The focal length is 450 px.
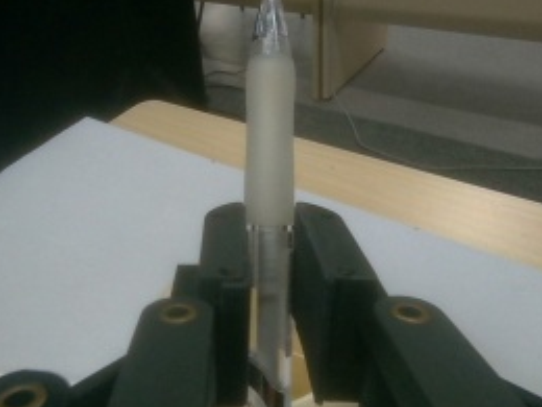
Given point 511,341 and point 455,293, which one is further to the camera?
point 455,293

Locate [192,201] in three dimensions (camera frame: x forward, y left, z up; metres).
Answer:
(0.404, 0.071, 0.002)

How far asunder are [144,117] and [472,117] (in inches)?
58.13

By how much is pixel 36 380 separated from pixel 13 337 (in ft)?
0.981

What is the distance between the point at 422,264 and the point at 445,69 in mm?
1895

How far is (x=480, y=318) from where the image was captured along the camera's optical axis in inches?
11.76

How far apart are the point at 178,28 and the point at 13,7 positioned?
0.375 metres

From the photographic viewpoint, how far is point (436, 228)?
0.389m

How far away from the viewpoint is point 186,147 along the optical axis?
50.6 centimetres

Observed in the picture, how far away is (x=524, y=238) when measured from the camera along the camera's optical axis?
376 mm

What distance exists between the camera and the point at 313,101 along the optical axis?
1.905m

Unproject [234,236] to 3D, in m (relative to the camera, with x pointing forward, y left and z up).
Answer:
(0.084, 0.007, -0.006)

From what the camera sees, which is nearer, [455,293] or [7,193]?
[455,293]

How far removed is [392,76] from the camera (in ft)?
6.586

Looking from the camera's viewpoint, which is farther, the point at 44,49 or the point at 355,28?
the point at 355,28

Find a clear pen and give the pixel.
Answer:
(269, 115)

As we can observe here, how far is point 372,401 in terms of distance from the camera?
70 millimetres

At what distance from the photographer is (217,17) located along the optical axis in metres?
2.760
